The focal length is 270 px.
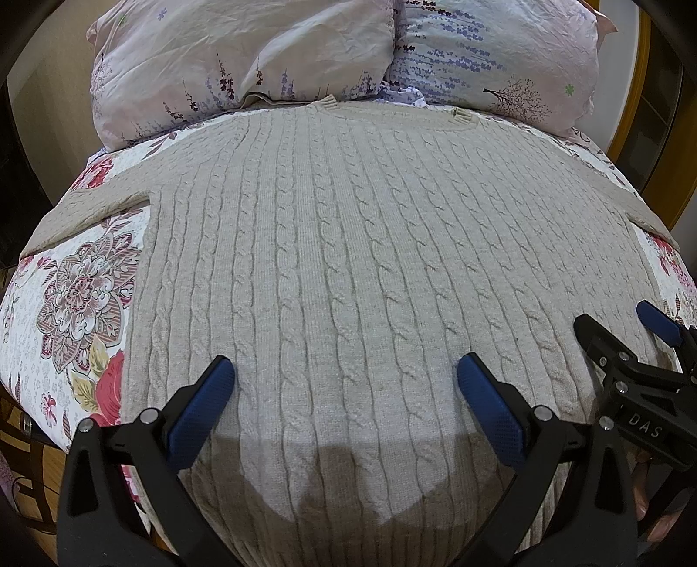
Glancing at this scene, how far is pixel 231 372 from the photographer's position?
0.10m

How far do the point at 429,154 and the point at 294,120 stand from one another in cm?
16.2

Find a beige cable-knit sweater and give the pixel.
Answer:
[348, 244]

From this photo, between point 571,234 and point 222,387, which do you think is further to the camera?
point 571,234

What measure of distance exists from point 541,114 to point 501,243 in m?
0.39

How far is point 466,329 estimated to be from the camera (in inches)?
4.53

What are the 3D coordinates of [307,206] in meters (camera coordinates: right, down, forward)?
(-0.025, -0.051, 0.166)

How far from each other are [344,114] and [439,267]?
0.809 feet

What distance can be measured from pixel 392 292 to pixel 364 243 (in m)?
0.04

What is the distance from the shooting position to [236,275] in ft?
0.43

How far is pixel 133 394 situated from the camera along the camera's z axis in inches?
3.49

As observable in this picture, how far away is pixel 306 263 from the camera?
13.7 cm

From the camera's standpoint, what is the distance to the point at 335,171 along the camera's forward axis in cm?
19.3

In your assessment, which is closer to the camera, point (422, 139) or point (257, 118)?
point (422, 139)

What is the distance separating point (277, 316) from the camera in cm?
11.8

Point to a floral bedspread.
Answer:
[78,279]

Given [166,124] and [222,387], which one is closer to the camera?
[222,387]

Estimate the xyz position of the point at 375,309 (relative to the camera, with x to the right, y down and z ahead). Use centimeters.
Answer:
(1.3, 1.1, 12.2)

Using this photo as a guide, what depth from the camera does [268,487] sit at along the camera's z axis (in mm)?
76
